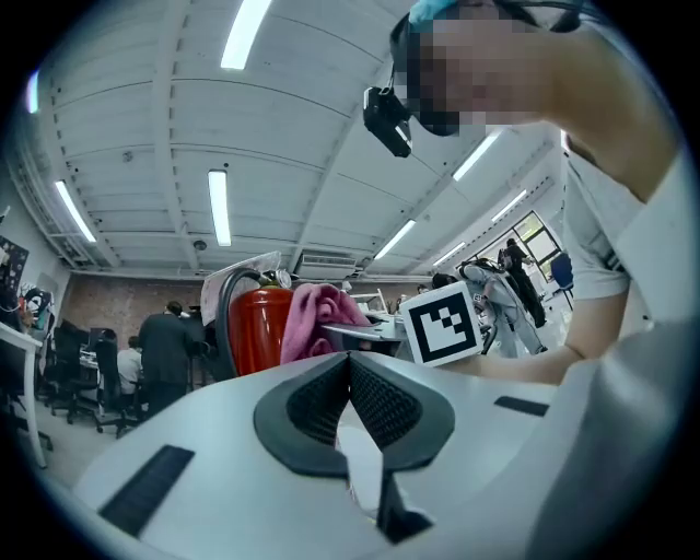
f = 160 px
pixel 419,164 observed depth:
2.26 m
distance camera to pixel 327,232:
3.27 m
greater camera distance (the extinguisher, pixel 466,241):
pixel 466,241
